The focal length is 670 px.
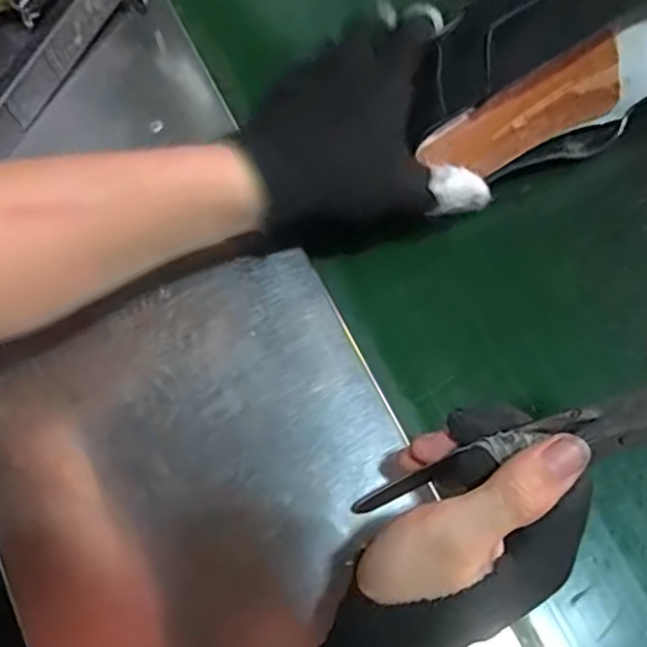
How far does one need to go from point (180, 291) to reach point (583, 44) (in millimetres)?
265

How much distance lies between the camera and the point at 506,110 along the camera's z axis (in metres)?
0.393

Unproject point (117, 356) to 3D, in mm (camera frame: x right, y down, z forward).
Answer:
(-116, 20, 390)

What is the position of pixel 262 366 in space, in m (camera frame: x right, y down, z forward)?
(-0.034, 0.025, 0.379)

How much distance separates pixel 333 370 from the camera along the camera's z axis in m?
0.374

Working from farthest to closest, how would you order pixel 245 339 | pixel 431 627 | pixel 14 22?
pixel 14 22
pixel 245 339
pixel 431 627

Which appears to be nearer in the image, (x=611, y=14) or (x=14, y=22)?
(x=611, y=14)

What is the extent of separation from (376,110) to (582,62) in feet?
0.394

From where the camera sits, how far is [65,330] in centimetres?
40.7

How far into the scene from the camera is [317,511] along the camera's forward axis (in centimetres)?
34.1

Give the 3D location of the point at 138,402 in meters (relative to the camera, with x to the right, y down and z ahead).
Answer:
(-0.103, 0.045, 0.378)

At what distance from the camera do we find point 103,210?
1.079 ft

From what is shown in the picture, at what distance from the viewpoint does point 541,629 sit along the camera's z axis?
32.6cm

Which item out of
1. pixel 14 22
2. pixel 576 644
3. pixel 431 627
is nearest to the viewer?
pixel 431 627

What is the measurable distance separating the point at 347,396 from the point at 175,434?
97mm

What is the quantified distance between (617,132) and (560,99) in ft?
0.205

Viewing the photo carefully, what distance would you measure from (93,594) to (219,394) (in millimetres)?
176

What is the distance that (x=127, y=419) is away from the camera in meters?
0.376

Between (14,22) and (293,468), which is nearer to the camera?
(293,468)

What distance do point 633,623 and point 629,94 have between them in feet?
1.034

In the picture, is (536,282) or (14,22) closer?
(536,282)

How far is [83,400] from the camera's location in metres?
0.385

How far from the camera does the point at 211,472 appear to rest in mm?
354
